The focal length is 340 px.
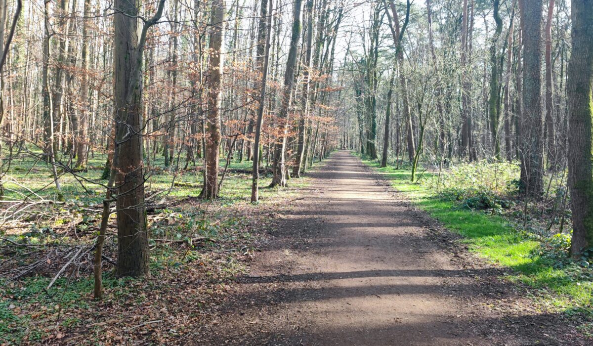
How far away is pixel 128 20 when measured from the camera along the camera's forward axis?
483cm

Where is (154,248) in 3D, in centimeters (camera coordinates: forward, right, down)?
(658, -275, 146)

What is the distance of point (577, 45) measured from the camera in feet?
21.5

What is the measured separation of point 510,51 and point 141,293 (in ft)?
87.3

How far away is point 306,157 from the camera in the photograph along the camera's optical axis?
82.7ft

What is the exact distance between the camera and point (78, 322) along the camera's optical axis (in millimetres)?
4035

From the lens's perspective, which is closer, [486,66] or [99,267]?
[99,267]

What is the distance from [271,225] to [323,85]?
51.5 feet

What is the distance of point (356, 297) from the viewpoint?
199 inches

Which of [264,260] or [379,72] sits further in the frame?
[379,72]

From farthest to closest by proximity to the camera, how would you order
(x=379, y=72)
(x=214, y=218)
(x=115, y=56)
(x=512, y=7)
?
(x=379, y=72)
(x=512, y=7)
(x=214, y=218)
(x=115, y=56)

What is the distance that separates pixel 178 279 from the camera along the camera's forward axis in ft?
18.1

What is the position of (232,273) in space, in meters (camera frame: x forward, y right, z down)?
(5.94, -1.13, 1.75)

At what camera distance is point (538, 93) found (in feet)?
37.7

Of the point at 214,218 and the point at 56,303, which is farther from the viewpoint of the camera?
the point at 214,218

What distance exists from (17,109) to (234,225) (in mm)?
16259

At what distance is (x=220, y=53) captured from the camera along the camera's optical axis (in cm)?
1049

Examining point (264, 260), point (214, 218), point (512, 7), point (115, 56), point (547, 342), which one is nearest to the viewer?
point (547, 342)

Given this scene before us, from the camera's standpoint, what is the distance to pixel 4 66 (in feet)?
48.7

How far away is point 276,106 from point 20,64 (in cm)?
1716

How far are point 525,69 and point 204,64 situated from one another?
11034mm

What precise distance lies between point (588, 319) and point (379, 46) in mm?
28431

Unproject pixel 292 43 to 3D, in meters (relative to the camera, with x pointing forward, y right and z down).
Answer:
(14.52, -0.16, -5.56)
